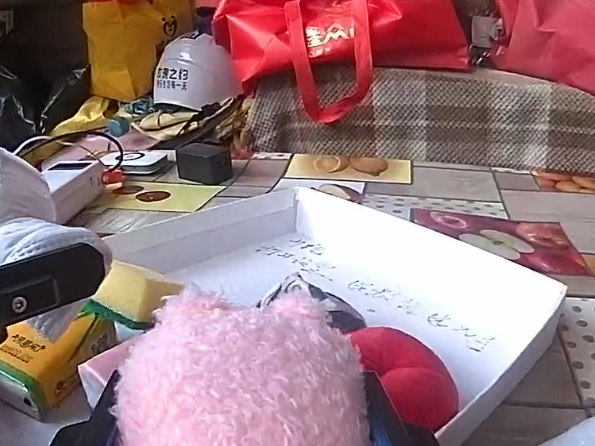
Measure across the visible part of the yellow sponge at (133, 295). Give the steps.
Physical size ≈ 3.1 cm
Edges: (123, 324), (144, 269)
Size in the image = √((144 − 123)² + (324 − 269)²) = 59 px
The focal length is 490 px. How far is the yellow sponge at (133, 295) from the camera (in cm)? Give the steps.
Distance = focal length × physical size ÷ size in the image = 490 × 3.1 ÷ 59 = 25.7 cm
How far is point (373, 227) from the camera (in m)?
0.361
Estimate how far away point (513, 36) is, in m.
0.637
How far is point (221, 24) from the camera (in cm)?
77.7
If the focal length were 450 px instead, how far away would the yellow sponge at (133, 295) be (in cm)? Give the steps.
Distance = focal length × physical size ÷ size in the image = 450 × 3.1 ÷ 59 = 23.6 cm
